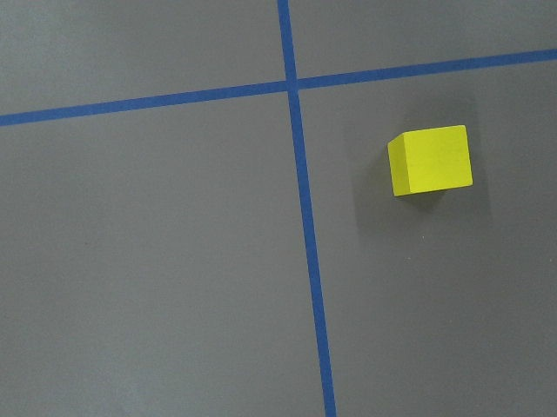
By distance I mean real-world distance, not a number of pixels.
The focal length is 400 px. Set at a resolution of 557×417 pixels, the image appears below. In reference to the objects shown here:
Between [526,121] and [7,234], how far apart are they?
1.638 ft

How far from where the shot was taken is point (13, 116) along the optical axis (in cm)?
38.1

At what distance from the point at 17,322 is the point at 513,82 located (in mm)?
518

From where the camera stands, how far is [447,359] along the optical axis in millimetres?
376

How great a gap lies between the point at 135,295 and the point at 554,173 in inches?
16.05

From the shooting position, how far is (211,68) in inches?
14.92

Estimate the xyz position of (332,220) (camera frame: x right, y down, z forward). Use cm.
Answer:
(5.0, 0.9, 37.7)

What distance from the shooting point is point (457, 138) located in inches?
12.82

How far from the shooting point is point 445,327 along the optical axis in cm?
37.6

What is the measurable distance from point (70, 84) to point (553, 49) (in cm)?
45.3

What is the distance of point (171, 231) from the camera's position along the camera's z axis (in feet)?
1.246

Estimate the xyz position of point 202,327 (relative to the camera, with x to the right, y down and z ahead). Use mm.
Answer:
(-72, 110, 379)

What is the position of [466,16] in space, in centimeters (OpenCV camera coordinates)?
(17.5, -18.1, 37.5)

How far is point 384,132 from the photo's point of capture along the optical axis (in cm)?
37.6

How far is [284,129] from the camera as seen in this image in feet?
1.240

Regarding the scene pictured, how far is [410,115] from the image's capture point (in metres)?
0.376

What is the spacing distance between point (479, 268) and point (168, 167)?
30.5 cm

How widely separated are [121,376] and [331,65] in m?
0.353
